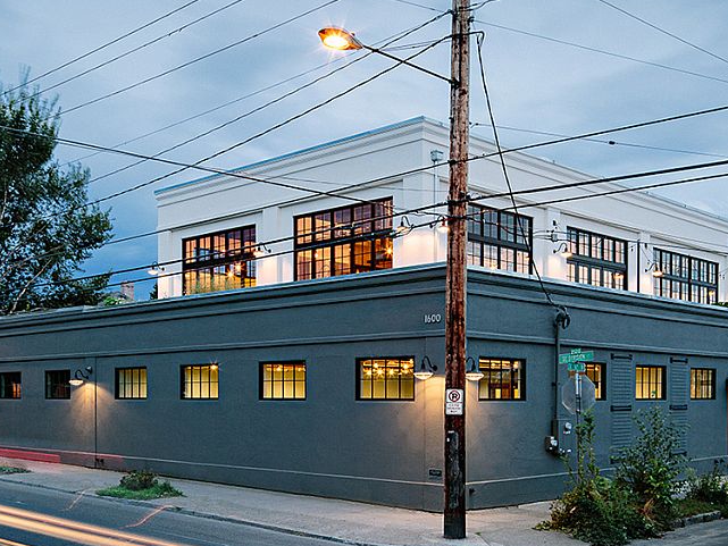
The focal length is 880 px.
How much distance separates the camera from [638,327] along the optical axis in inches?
893

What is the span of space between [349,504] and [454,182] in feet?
25.2

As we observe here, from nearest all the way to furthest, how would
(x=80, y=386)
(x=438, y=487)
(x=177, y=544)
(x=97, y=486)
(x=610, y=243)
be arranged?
(x=177, y=544)
(x=438, y=487)
(x=97, y=486)
(x=80, y=386)
(x=610, y=243)

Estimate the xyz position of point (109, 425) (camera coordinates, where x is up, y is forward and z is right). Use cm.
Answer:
(-454, 2625, -758)

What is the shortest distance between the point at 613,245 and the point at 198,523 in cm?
2161

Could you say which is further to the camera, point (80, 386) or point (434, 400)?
point (80, 386)

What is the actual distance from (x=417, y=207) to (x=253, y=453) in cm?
879

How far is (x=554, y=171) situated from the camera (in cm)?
3039

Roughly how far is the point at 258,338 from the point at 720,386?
13.7 m

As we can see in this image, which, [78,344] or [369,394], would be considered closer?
[369,394]

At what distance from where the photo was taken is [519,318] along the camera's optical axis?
1927 centimetres

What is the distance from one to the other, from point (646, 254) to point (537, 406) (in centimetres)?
1664

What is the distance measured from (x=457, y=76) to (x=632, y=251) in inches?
808

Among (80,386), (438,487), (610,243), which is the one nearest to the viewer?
(438,487)

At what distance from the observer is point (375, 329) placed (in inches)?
760

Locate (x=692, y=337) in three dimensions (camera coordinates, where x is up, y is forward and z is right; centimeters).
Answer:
(-180, 2459, 913)

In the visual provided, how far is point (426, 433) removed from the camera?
712 inches

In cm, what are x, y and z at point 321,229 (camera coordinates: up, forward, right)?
(141, 2875, -137)

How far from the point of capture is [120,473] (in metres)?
24.8

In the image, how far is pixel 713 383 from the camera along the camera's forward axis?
25601 millimetres

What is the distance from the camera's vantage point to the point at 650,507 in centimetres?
1592

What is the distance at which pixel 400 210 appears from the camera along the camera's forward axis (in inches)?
1043

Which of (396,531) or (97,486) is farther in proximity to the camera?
(97,486)
